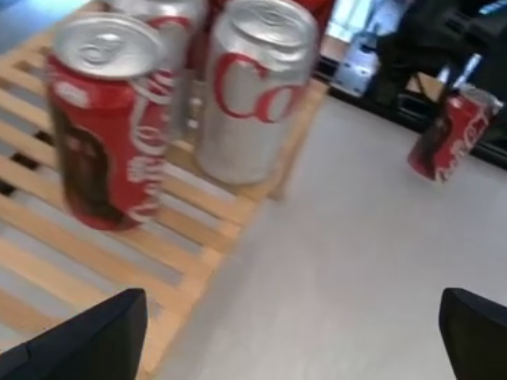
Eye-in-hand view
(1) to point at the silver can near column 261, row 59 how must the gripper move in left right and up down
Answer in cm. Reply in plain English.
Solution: Correction is 0.3cm left and 5.9cm up.
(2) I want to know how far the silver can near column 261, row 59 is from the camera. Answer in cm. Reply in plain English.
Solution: Estimated at 25.0cm.
